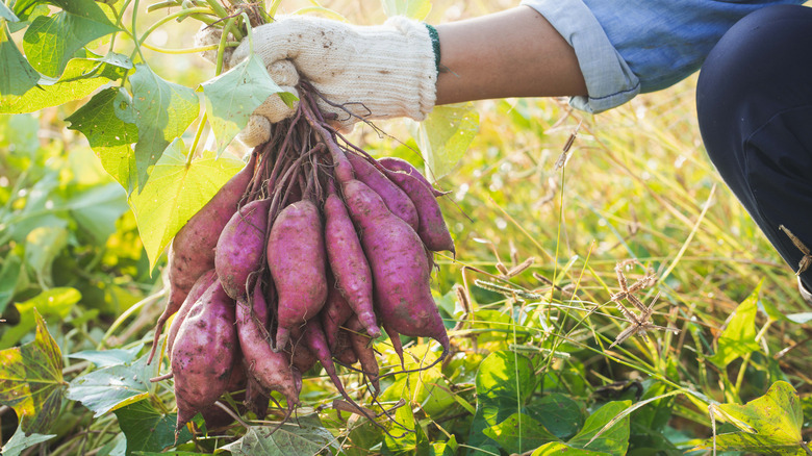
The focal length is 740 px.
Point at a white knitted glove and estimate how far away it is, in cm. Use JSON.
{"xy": [347, 70], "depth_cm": 64.2}
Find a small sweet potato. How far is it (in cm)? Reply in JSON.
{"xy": [200, 243], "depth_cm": 57.7}
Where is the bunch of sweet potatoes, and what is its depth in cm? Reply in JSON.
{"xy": [300, 270], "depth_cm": 52.0}
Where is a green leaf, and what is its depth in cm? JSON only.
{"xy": [177, 195], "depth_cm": 57.5}
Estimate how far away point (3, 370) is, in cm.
60.9
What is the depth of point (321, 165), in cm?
58.1
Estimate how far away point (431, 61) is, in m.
0.647
